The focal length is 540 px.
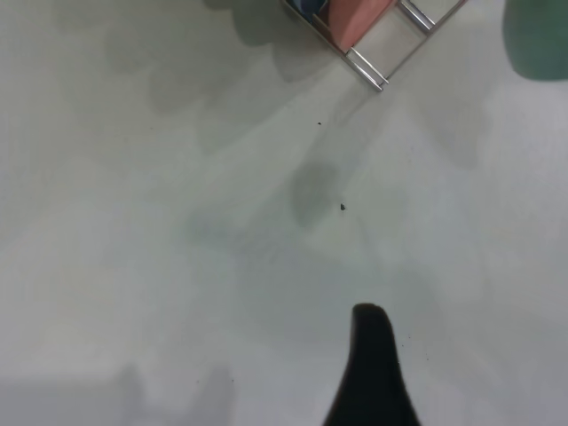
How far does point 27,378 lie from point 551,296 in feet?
1.253

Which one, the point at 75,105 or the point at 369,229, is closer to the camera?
the point at 75,105

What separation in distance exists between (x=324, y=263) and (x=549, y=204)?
0.748 ft

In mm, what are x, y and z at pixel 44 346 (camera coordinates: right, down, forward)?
(-130, 67, 291)

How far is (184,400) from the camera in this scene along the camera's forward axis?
31.0 centimetres

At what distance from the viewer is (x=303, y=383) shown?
34.1cm

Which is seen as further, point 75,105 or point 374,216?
point 374,216

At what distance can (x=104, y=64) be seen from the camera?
1.149 feet

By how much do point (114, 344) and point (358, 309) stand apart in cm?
15.9

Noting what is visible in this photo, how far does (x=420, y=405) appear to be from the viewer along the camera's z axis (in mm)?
370

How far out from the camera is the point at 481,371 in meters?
0.397

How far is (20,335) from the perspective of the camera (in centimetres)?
28.8

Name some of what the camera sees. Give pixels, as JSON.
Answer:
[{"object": "pink plate", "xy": [355, 18]}]

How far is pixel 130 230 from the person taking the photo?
1.071 feet

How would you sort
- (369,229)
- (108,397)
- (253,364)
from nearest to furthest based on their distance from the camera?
(108,397) → (253,364) → (369,229)

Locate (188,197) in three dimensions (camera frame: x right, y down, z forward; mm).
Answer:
(-65, -14, 346)

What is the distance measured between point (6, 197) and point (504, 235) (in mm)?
359

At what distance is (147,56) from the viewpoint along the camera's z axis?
364 millimetres
